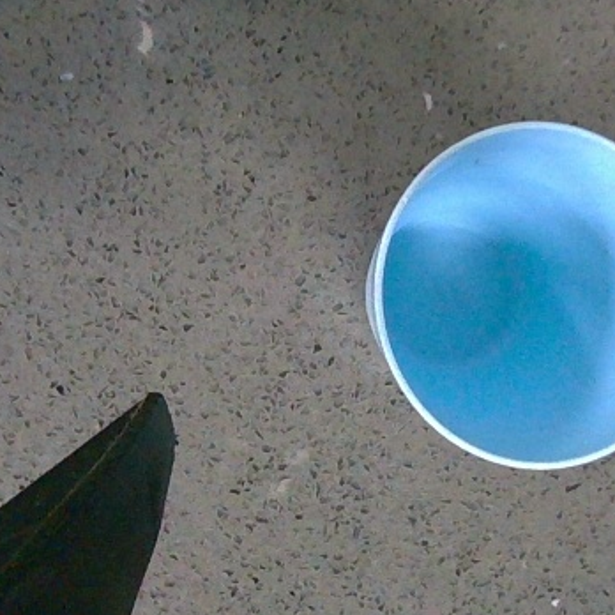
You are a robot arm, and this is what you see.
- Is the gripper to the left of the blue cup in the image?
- yes
